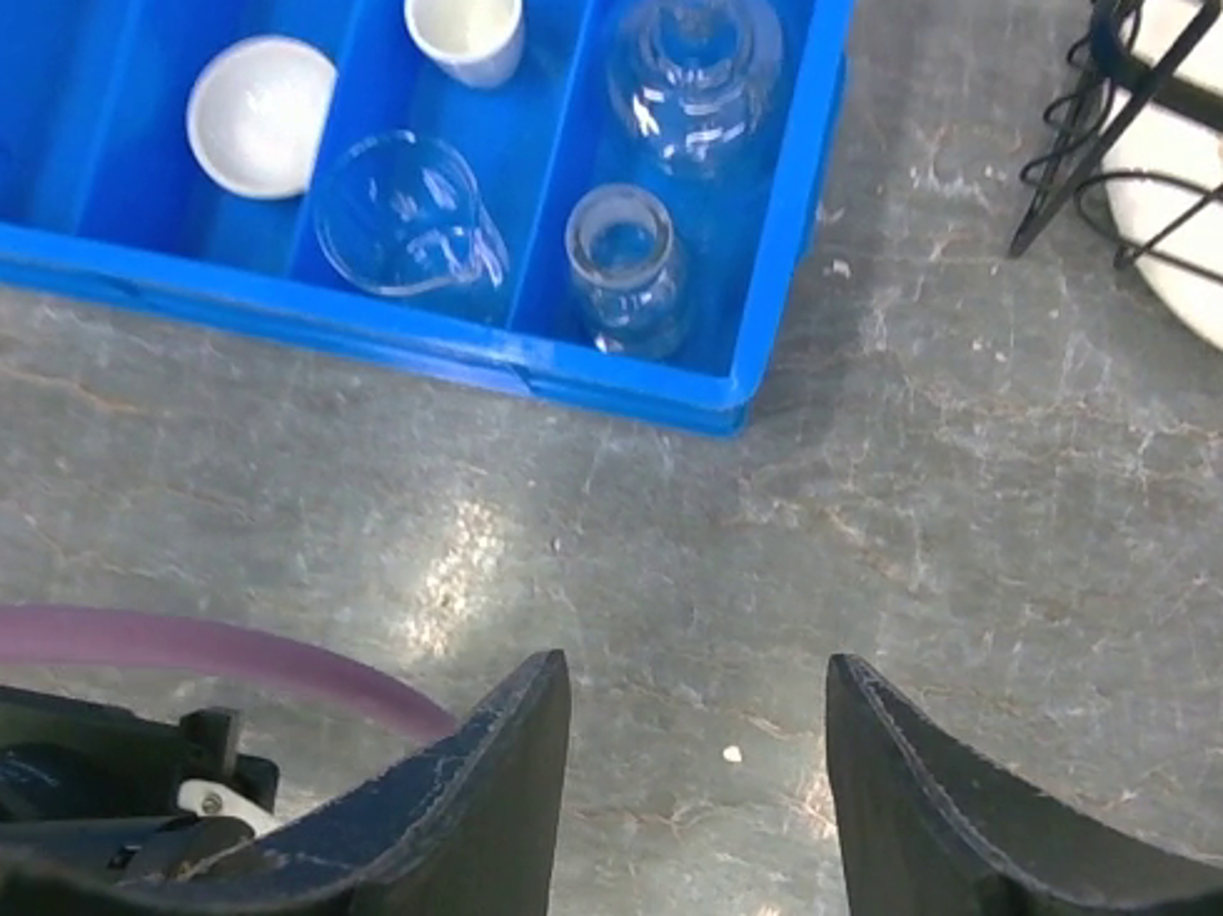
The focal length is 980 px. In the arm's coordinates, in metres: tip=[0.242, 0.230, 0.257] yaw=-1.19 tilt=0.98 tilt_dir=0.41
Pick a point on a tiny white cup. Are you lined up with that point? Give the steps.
Tiny white cup: at (465, 13)
Going straight down, the gripper lands at: (727, 657)
Error right in the image ≈ -0.101 m
Error up in the image ≈ 0.254 m
Image right, in the arm's axes = (cos(yaw), sin(yaw)) = (cos(-1.19), sin(-1.19)) = (0.372, -0.928)
Image up, in the arm's axes = (-sin(yaw), cos(yaw)) = (0.928, 0.372)
Move = error right · image right + error up · image up = -0.101 · (0.372, -0.928) + 0.254 · (0.928, 0.372) = (0.198, 0.188) m
Goal = tip + move = (0.242, 0.230) + (0.198, 0.188) = (0.440, 0.418) m
Distance to move = √(0.198² + 0.188²) = 0.273 m
Lined up (within 0.02 m)? 0.273 ≥ 0.02, so no
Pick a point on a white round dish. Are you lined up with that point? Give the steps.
White round dish: at (263, 116)
Going straight down, the gripper lands at: (727, 657)
Error right in the image ≈ -0.184 m
Error up in the image ≈ 0.216 m
Image right, in the arm's axes = (cos(yaw), sin(yaw)) = (cos(-1.19), sin(-1.19)) = (0.372, -0.928)
Image up, in the arm's axes = (-sin(yaw), cos(yaw)) = (0.928, 0.372)
Move = error right · image right + error up · image up = -0.184 · (0.372, -0.928) + 0.216 · (0.928, 0.372) = (0.132, 0.251) m
Goal = tip + move = (0.242, 0.230) + (0.132, 0.251) = (0.374, 0.481) m
Distance to move = √(0.132² + 0.251²) = 0.284 m
Lined up (within 0.02 m)? 0.284 ≥ 0.02, so no
